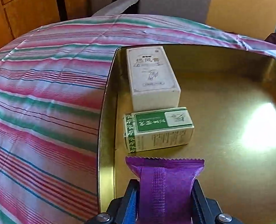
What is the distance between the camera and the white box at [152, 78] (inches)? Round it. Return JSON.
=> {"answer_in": 8}
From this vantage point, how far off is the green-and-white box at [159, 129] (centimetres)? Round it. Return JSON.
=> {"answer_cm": 17}
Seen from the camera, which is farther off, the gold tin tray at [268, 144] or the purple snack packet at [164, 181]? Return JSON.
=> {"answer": "gold tin tray"}
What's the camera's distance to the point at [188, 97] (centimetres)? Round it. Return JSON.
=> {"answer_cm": 24}
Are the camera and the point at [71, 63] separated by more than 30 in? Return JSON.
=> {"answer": false}
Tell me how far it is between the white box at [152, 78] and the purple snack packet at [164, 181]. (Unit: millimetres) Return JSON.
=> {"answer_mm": 124}
